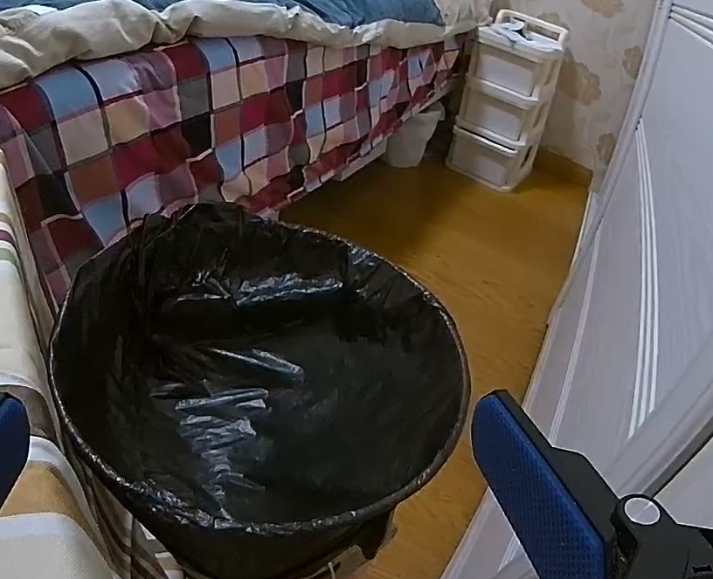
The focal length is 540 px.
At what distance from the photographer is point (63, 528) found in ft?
0.505

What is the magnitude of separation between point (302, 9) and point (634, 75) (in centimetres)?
148.1

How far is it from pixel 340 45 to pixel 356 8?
14.3 cm

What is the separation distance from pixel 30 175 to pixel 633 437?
2.001 ft

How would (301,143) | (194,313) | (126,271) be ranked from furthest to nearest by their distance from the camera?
(301,143) → (194,313) → (126,271)

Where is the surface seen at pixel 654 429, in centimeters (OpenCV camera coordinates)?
(17.7, 8.2, 27.4)

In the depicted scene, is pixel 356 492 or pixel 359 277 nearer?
pixel 356 492

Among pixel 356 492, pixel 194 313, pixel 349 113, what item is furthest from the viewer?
pixel 349 113

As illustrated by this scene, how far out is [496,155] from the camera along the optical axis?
177.9 centimetres

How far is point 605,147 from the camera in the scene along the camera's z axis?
6.280 ft

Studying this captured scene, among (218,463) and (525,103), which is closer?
(218,463)

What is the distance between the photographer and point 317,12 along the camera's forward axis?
871 millimetres

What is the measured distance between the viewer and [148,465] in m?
0.346

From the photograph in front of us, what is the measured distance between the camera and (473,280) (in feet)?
4.648

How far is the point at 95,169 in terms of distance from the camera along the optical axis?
23.12 inches

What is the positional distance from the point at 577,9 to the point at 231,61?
155.6cm

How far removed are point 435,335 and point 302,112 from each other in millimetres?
716

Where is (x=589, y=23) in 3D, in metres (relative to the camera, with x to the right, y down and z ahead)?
(0.910, -0.942, 1.695)

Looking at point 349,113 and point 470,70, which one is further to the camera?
point 470,70

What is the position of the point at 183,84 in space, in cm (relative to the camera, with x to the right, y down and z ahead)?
(-23.0, -28.2, 67.4)

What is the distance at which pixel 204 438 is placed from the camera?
0.396 metres

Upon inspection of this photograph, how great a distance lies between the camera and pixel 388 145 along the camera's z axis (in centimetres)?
176.1

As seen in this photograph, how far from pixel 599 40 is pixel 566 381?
156.1 centimetres
